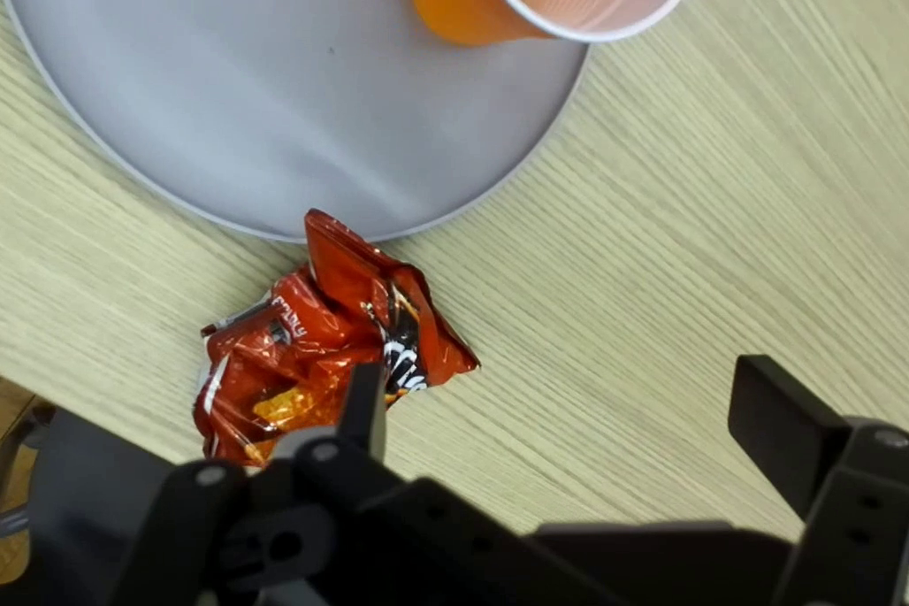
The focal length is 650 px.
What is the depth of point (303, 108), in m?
0.302
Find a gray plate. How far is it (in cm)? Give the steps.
Position in the image: (219, 106)
Endpoints: (76, 122), (553, 122)
Size in pixels = 553 - 76 = 477 px
Physical size ~ 22.1 cm
Distance = focal length * physical size / size in pixels = 650 * 22.1 / 477 = 30.1 cm
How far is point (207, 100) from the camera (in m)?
0.290
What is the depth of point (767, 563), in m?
0.089
